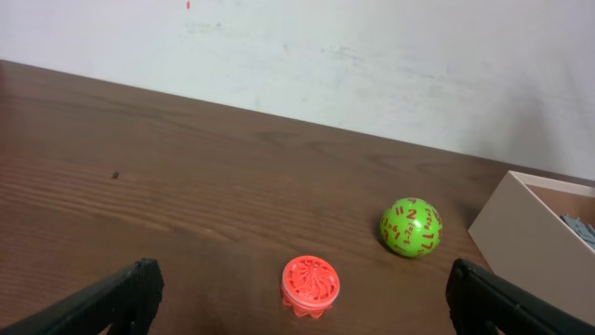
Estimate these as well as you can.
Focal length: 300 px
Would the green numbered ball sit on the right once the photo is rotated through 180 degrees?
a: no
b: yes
a
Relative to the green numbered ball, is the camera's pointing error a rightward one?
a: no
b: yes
a
